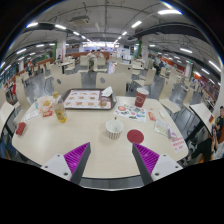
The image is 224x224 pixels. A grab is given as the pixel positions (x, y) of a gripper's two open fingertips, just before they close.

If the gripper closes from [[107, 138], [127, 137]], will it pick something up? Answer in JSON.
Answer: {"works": false, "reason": "slips"}

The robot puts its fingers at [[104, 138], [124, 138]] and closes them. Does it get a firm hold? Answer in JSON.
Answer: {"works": false, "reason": "slips"}

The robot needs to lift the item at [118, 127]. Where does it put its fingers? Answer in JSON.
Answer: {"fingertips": [[104, 128], [123, 131]]}

